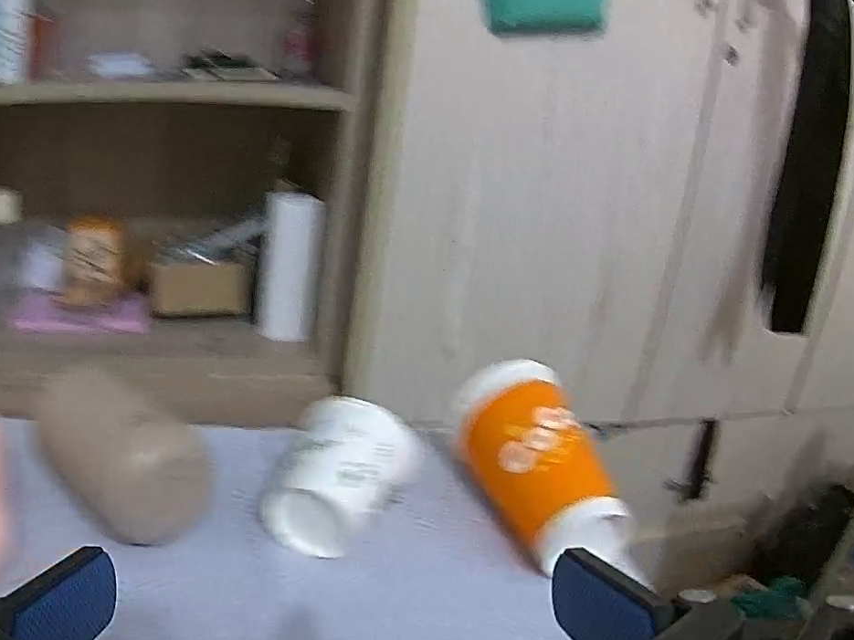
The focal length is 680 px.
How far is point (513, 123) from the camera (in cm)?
65.1
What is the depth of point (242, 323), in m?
0.890
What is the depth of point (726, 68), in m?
0.645
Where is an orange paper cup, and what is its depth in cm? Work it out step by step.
Pixel: (529, 455)
Edge pixels: (490, 500), (592, 443)
Size in the image = √((592 − 490)² + (500 − 443)²) = 117 px
Actual size ≈ 7.6 cm
Distance = focal length × actual size ÷ size in the image = 680 × 7.6 ÷ 117 = 44.2 cm
